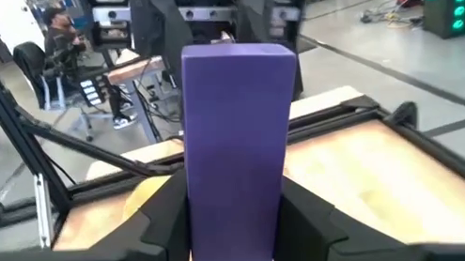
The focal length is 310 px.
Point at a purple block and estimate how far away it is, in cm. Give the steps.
Location: (239, 152)
Opposite edges: (186, 168), (283, 168)
Span in the image = 283 - 186 = 97 px
Physical span ~ 2.5 cm
Depth = focal length * physical span / span in the image = 310 * 2.5 / 97 = 8.0 cm
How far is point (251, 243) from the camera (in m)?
0.086
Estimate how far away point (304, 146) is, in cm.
63.0
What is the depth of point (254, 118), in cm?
7.2
